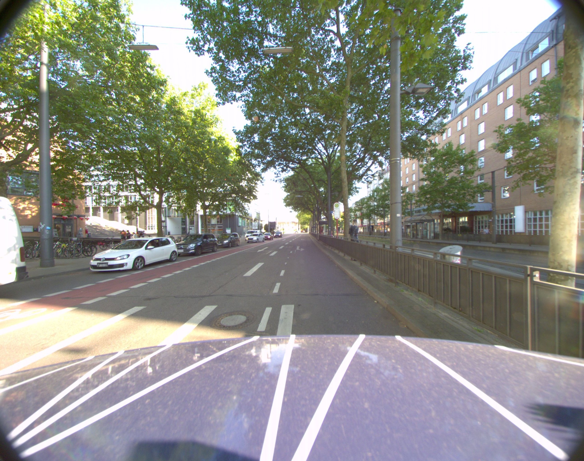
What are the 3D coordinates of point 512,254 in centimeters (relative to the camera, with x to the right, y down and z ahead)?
(1393, 136, 1303)

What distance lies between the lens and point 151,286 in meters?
6.76

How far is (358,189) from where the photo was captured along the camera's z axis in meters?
45.1

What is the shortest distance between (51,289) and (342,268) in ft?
32.9

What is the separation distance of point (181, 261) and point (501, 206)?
1636 inches

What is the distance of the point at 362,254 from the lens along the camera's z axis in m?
7.31

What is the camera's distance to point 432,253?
14.5 meters

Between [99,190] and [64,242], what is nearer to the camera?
[64,242]

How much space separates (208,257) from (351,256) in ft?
32.2

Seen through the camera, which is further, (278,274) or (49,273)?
(49,273)

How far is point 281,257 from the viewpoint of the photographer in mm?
13310

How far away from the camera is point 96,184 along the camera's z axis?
2262cm

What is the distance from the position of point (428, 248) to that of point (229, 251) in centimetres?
1758

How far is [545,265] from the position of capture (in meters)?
9.49

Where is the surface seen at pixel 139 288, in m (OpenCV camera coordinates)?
(-4.95, 1.78, 6.60)

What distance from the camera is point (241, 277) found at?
7722mm

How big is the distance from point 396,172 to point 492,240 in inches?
768

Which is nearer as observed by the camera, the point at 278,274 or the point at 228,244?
the point at 278,274

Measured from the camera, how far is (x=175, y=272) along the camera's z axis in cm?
912

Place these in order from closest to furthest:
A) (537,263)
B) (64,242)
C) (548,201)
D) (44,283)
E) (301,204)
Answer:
(44,283)
(537,263)
(64,242)
(548,201)
(301,204)

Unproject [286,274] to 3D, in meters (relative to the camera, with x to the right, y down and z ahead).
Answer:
(-0.25, 1.62, 7.96)

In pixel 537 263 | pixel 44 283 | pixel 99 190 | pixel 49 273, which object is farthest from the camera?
pixel 99 190

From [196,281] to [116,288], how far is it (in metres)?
2.36
